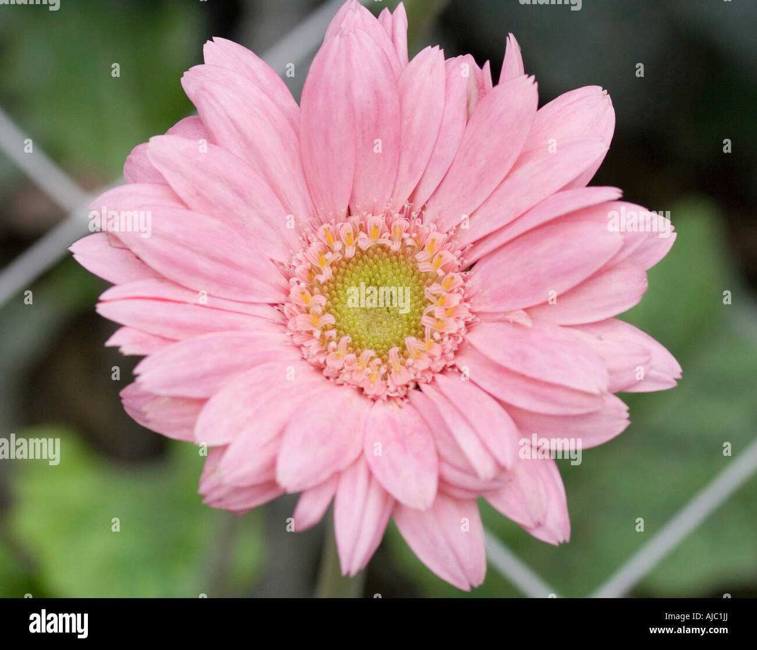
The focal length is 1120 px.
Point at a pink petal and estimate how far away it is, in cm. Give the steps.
Pixel: (328, 130)
Edges: (330, 218), (342, 6)
Size in the image = √((342 − 330)² + (218 − 6)²) = 212 px
Real size ≈ 3.5 cm
Distance = focal length × real size / size in the image = 1120 × 3.5 / 212 = 18.5 cm
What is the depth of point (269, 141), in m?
0.183
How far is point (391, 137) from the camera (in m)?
0.187
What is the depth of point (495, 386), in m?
0.179
